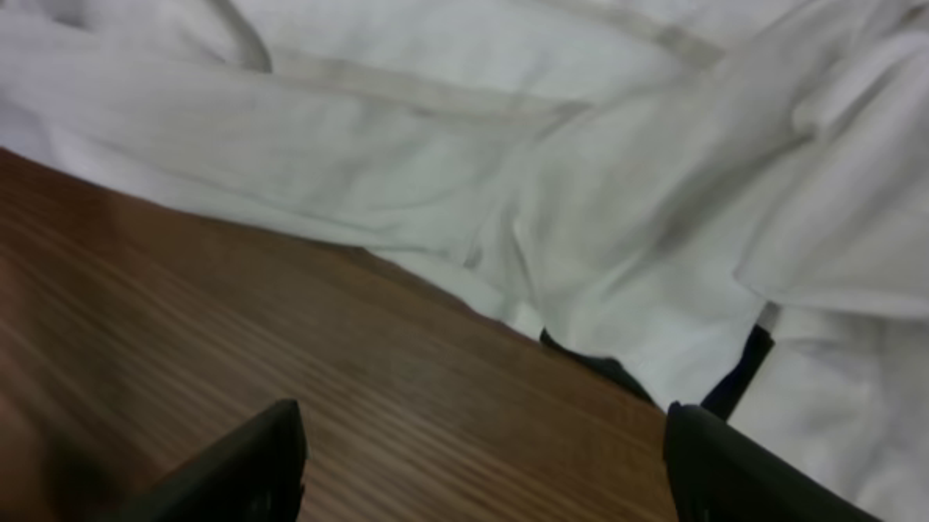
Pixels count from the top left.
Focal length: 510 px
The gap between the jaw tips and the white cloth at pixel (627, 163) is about 0.11 metres.
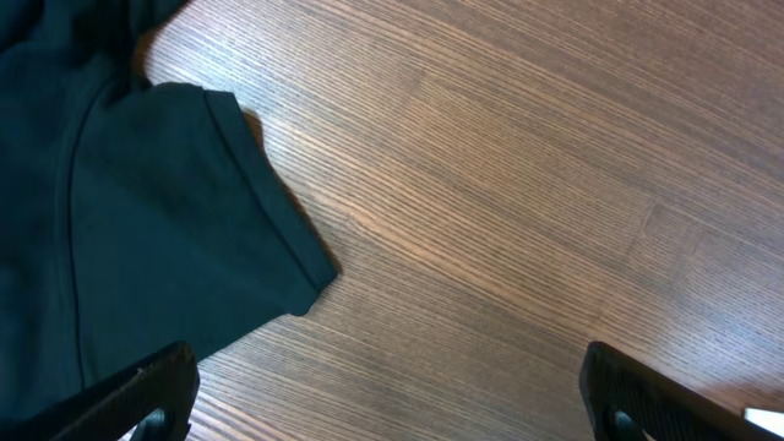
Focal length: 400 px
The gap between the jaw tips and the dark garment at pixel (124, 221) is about 0.18 metres.
